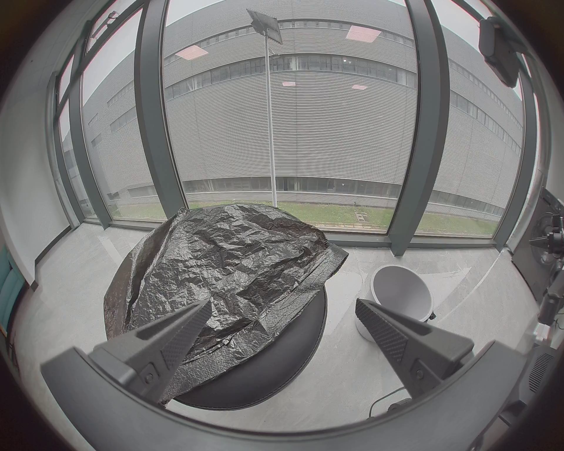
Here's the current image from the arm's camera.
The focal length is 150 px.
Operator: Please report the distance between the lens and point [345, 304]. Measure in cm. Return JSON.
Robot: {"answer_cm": 59.6}
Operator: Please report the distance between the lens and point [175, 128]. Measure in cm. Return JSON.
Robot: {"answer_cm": 69.6}
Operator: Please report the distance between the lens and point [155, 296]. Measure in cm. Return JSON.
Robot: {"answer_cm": 14.1}
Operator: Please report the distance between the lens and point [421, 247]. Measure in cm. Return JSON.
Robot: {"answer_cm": 81.9}
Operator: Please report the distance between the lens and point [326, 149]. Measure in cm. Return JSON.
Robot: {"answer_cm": 69.7}
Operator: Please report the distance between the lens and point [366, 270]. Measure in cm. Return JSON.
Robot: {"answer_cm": 74.2}
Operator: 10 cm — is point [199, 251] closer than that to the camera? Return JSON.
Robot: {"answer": false}
